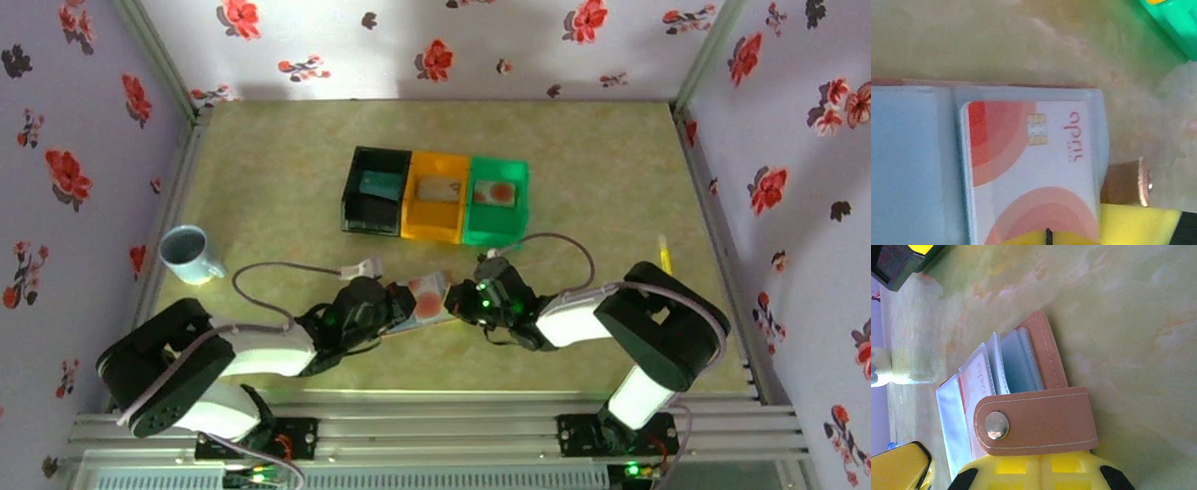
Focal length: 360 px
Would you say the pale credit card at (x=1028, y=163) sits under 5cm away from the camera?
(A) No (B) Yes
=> A
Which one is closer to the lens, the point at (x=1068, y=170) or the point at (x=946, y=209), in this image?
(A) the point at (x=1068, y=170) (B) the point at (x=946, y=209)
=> B
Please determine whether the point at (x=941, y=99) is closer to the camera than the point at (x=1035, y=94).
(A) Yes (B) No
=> A
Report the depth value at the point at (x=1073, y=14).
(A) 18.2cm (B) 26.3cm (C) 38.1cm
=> A
